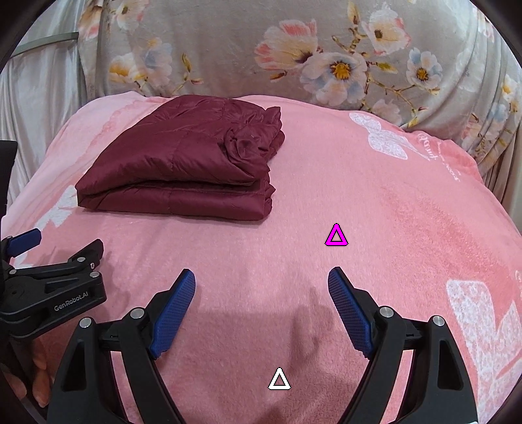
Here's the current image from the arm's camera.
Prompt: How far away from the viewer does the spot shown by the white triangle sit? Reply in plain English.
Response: The camera is 3.8 inches from the spot shown by the white triangle.

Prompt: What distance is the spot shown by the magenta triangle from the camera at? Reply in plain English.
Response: Roughly 7.5 inches from the viewpoint.

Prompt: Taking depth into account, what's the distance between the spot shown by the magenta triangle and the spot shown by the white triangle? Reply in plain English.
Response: I'd say 5.5 inches.

